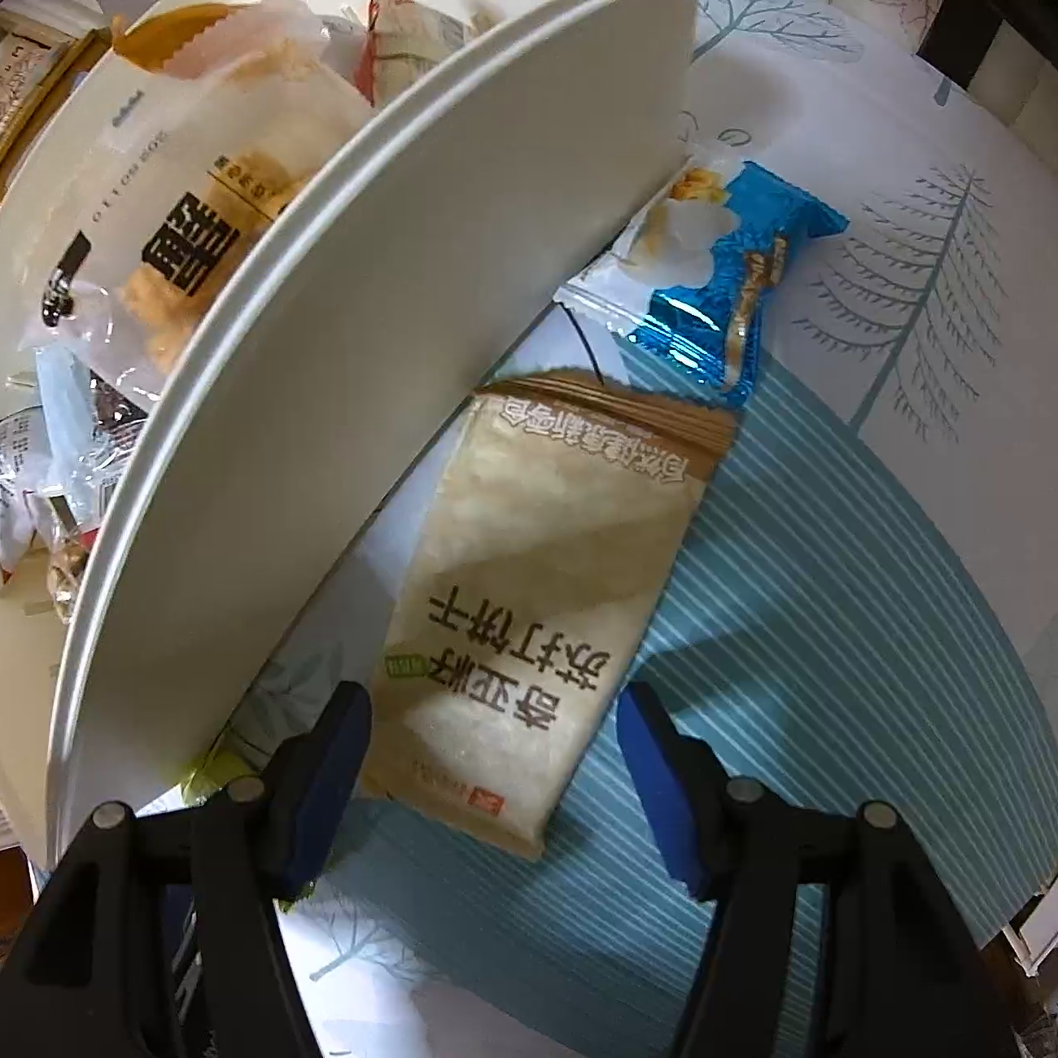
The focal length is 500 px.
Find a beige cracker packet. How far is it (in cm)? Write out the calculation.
Position in the image: (533, 603)
Endpoints: (408, 569), (630, 662)
Size in the image = √((630 − 408)² + (662 − 569)²) = 241 px
Physical size ≈ 6.0 cm
Distance = focal length × physical size ÷ size in the image = 500 × 6.0 ÷ 241 = 12.4 cm
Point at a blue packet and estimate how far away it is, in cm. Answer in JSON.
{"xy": [736, 269], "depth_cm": 9.1}
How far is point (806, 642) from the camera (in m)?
0.11
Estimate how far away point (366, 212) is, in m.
0.06
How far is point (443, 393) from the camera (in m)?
0.12
